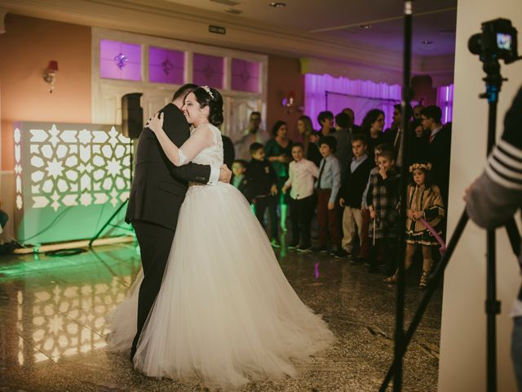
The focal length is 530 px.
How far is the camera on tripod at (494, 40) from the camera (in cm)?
166.5
